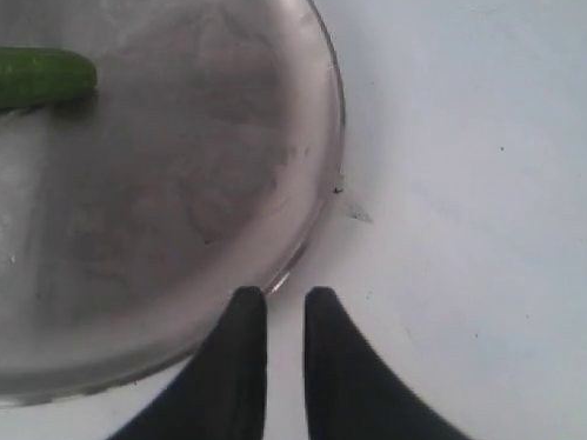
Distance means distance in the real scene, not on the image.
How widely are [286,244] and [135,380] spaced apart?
3.13 inches

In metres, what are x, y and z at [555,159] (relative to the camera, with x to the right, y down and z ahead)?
(0.142, -0.033, 0.319)

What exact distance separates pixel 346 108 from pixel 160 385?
15.7 centimetres

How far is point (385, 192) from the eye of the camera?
0.28m

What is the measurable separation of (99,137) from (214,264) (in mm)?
75

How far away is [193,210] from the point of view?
0.25 meters

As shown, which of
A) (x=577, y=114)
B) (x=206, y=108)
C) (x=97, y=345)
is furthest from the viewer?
(x=577, y=114)

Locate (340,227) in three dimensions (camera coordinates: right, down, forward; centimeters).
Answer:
(2.2, 0.3, 26.7)

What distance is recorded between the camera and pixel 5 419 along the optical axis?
0.661 ft

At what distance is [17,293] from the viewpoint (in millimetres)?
216

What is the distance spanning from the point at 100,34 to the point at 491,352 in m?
0.23

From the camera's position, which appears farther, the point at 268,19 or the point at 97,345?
the point at 268,19

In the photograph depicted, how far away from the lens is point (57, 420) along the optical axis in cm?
20.6

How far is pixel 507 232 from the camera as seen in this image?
29.2cm

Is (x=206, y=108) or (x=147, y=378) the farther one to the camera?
(x=206, y=108)

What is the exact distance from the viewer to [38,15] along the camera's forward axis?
0.26 meters

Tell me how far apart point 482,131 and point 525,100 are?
4.0cm

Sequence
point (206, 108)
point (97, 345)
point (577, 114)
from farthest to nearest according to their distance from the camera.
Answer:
point (577, 114), point (206, 108), point (97, 345)

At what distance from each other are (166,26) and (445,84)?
0.15 metres

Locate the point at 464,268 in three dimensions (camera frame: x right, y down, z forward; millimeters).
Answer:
(80, 23, 278)

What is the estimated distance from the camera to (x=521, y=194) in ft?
0.99

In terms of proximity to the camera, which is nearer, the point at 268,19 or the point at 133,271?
the point at 133,271

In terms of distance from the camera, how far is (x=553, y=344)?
0.905 feet
